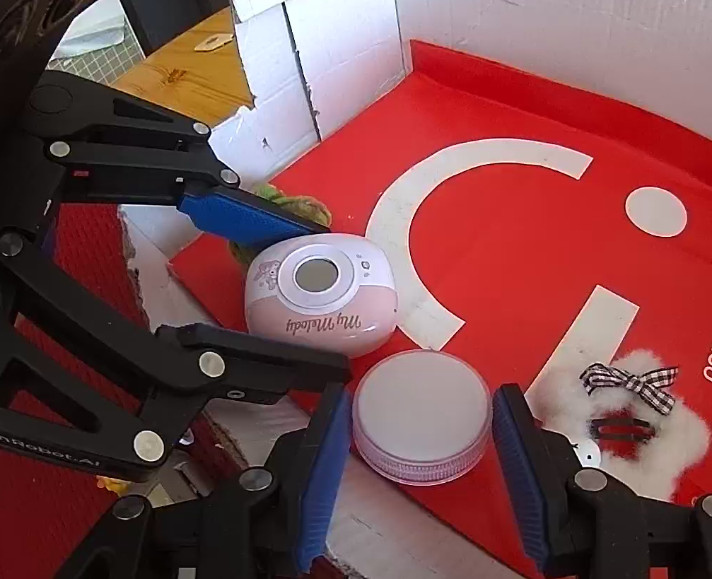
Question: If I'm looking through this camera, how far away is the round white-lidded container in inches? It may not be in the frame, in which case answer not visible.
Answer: 4.4 inches

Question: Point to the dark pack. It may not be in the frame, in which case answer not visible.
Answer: not visible

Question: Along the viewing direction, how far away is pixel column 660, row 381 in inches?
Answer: 4.5 inches

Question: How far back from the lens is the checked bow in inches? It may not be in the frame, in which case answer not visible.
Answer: 4.5 inches

